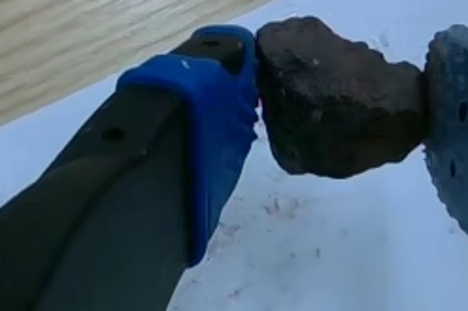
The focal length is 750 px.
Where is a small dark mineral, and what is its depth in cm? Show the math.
Position in the image: (346, 112)
Edges: (261, 98), (425, 98)
Size in the image = 425 - 261 = 164 px
Actual size ≈ 3.0 cm
Depth = focal length * actual size / size in the image = 750 * 3.0 / 164 = 13.7 cm
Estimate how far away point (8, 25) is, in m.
0.151
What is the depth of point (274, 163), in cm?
15.5
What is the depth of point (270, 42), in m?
0.142
